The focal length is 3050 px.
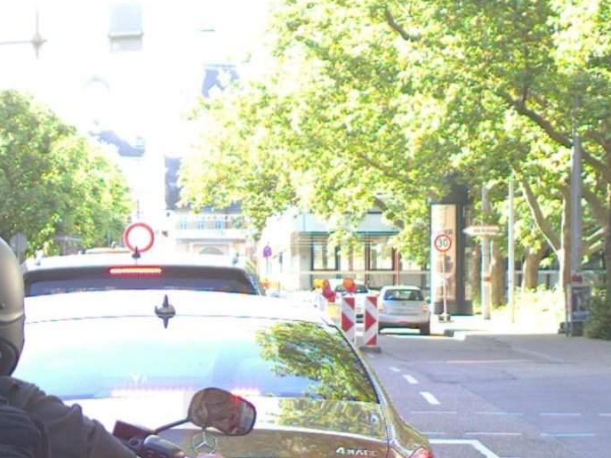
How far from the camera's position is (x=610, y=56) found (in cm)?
5927

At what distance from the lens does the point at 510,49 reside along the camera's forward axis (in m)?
73.5

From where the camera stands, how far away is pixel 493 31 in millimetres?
70536

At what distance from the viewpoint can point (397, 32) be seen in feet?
254

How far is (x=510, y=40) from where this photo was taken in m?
70.0

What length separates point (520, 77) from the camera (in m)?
80.0

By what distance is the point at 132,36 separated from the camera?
51902 millimetres

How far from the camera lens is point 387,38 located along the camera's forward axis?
78028 millimetres

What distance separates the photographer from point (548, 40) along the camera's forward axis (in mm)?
72225
